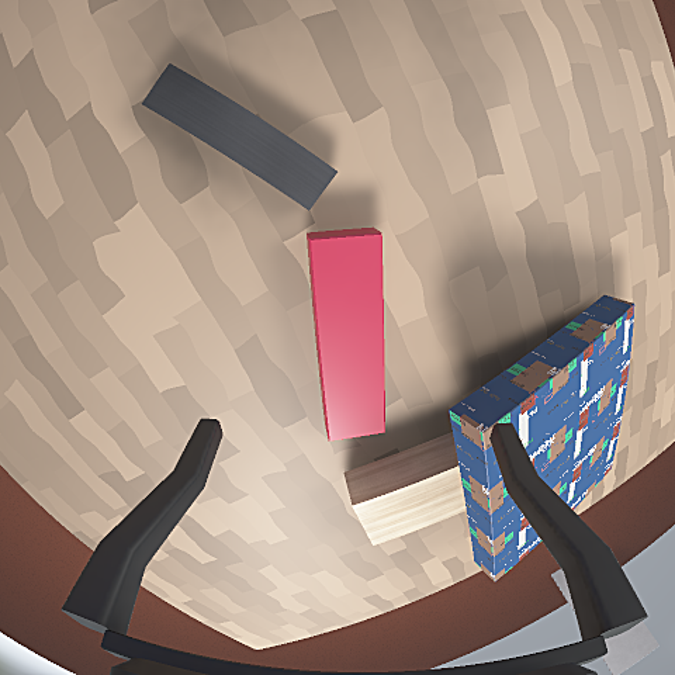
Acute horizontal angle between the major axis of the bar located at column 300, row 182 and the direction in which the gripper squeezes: 36 degrees
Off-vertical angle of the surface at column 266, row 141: 90 degrees
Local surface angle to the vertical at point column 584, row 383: 73 degrees
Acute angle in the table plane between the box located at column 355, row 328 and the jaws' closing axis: 87 degrees
